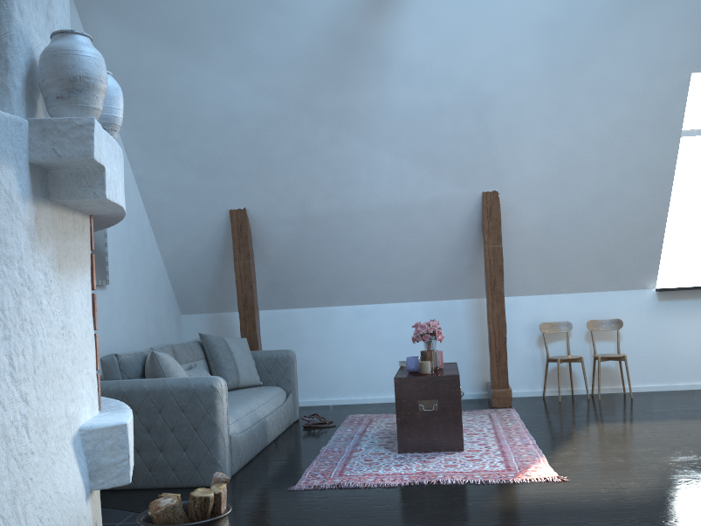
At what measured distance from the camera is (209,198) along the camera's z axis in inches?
269

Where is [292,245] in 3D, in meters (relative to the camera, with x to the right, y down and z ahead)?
(-0.53, -0.16, 7.10)

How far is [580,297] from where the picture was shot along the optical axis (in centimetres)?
726

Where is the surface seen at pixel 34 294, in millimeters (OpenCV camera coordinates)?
(-915, 90, 2259)

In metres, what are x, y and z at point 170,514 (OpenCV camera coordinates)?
(-0.60, 0.84, 2.59)

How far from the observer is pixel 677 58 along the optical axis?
19.0 ft

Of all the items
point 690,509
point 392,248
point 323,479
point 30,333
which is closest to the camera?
point 30,333

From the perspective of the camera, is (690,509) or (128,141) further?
(128,141)

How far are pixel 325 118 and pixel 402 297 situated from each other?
2012mm

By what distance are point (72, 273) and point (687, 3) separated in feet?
16.0

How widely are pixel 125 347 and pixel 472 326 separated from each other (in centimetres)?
318

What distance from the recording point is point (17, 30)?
2.32 meters

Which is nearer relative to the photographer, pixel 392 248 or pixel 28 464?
pixel 28 464

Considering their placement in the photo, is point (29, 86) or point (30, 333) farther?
point (29, 86)

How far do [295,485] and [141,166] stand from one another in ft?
11.4

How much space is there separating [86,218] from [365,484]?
2.19m

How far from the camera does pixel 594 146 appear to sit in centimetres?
630

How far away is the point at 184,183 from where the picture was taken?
6.74 m

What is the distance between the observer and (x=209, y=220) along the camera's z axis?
6975mm

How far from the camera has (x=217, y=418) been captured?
14.4 feet

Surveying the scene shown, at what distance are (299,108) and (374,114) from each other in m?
0.60

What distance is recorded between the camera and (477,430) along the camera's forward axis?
5.66 metres

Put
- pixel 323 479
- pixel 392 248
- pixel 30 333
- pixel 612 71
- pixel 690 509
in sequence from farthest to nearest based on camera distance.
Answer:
pixel 392 248 > pixel 612 71 > pixel 323 479 > pixel 690 509 > pixel 30 333
